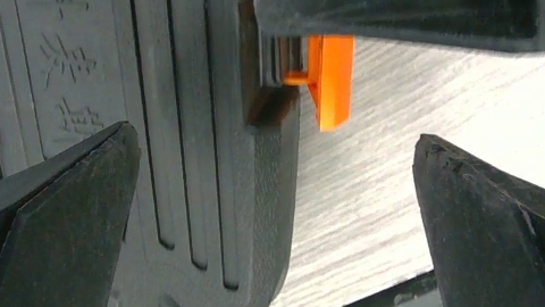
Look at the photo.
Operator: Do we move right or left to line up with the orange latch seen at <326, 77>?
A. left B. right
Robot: B
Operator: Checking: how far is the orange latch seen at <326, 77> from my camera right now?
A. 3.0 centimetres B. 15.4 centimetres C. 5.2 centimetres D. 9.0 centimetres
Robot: B
